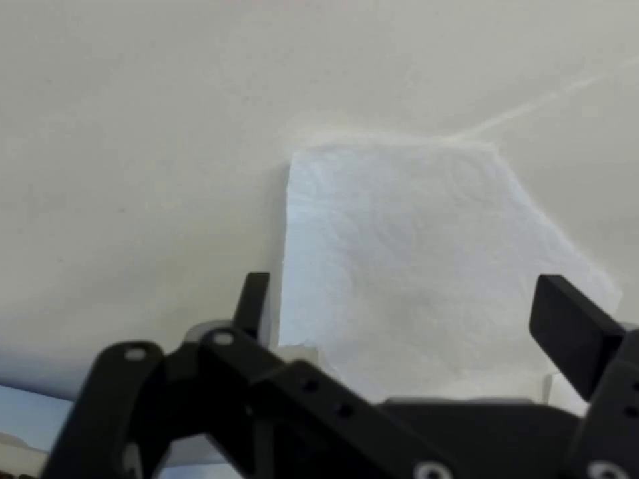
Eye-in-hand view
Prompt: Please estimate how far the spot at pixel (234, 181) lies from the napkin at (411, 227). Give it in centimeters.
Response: Around 8.2 cm, point to point.

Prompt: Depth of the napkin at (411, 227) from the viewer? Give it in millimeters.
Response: Its depth is about 225 mm.

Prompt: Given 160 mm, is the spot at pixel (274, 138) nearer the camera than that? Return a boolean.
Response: False

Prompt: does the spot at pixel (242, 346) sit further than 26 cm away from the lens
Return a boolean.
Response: False

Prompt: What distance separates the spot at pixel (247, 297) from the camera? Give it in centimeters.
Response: The depth is 13.7 cm.

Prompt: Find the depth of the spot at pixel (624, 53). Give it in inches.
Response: About 7.6 in.

